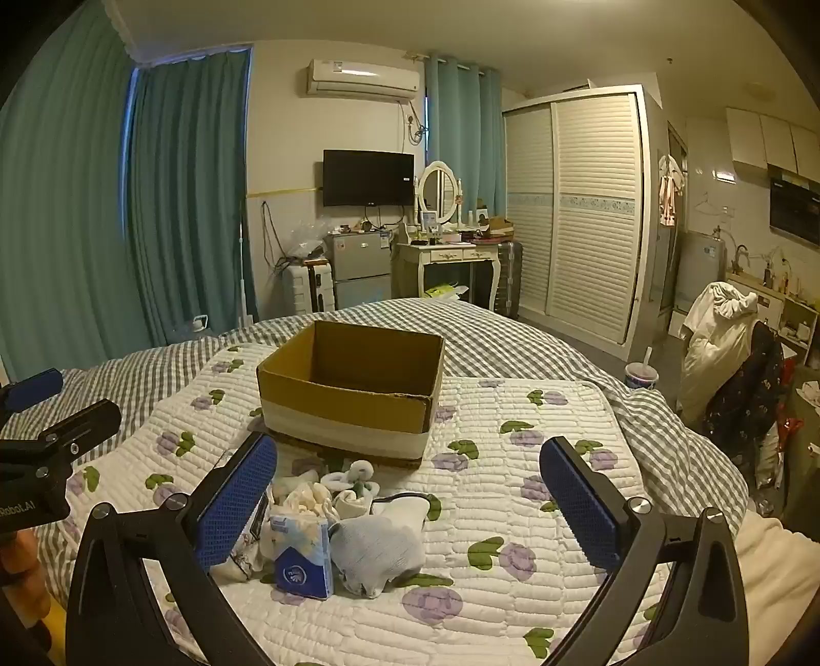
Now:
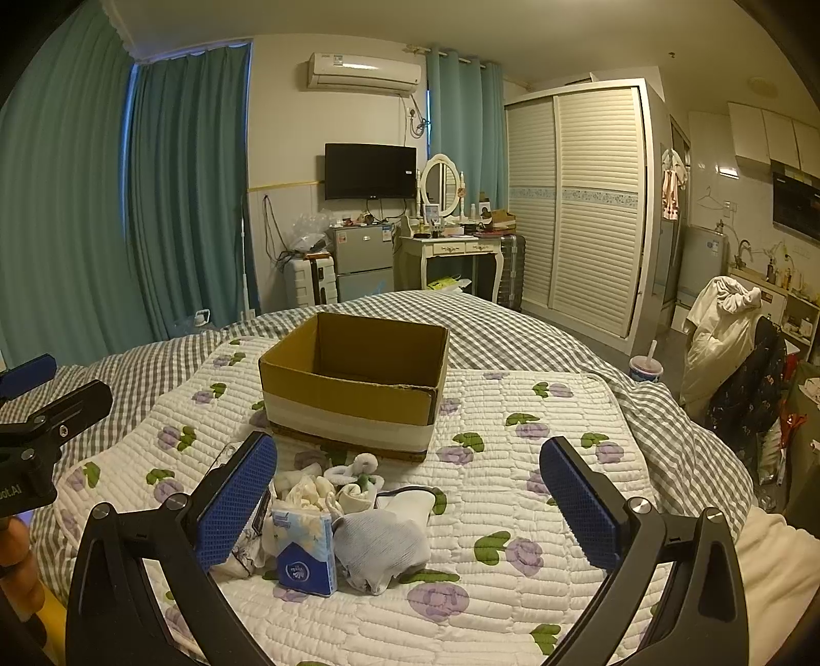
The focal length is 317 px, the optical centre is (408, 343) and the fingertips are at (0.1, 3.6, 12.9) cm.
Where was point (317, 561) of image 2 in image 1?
[314, 565]
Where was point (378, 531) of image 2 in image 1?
[373, 536]
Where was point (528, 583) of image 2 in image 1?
[521, 588]
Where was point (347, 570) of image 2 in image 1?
[343, 574]
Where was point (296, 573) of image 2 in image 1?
[293, 576]
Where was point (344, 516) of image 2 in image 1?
[340, 521]
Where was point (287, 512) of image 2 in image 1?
[285, 517]
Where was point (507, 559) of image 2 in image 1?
[500, 564]
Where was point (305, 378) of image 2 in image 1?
[302, 386]
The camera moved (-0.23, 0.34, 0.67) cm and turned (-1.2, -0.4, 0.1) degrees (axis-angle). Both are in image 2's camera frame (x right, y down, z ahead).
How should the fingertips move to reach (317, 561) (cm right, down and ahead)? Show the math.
In image 1: (314, 565)
Lens distortion: too large to triangulate
Estimated depth: about 19.8 cm
Right of the camera: about -7.2 cm
Down from the camera: about 17.1 cm
Offset = (right, down, depth) - fingertips = (-7.2, 17.1, 19.8) - (0.1, 3.6, 12.9) = (-7.3, 13.5, 6.9) cm
Is that point where the fingertips would close? no
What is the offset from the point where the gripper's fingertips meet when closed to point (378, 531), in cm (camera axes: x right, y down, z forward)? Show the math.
In image 1: (373, 536)
Lens distortion: too large to triangulate
Estimated depth: about 22.7 cm
Right of the camera: about -2.5 cm
Down from the camera: about 15.4 cm
Offset = (right, down, depth) - fingertips = (-2.5, 15.4, 22.7) - (0.1, 3.6, 12.9) = (-2.6, 11.8, 9.8) cm
Is that point where the fingertips would close? no
